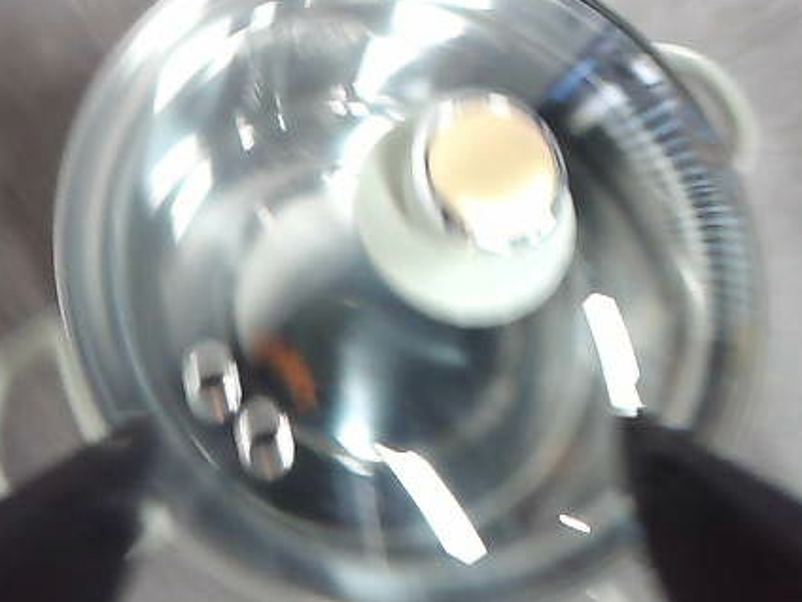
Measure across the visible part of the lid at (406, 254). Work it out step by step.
Real size: about 24.3 cm
Edges: (190, 541), (597, 3)
Apparent size = sqrt((597 - 190)^2 + (541 - 3)^2) = 675 px
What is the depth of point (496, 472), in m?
0.330
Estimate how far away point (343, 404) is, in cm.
34.5
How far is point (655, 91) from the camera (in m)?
0.336
